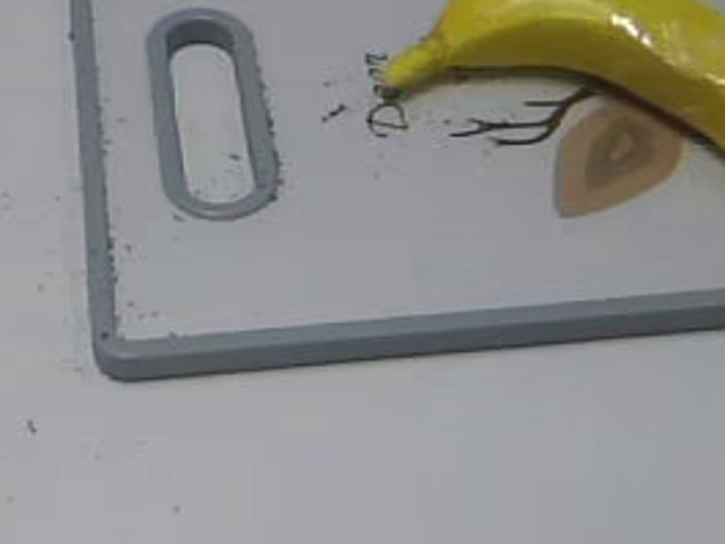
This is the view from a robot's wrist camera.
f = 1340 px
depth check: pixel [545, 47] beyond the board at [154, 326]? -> Yes.
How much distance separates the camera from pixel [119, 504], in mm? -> Approx. 379 mm.
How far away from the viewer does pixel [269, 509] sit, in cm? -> Approx. 38.0 cm.
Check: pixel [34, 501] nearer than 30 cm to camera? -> No.
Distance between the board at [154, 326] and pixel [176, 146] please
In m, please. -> Approx. 0.082 m.
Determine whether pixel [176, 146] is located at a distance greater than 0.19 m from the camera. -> Yes.
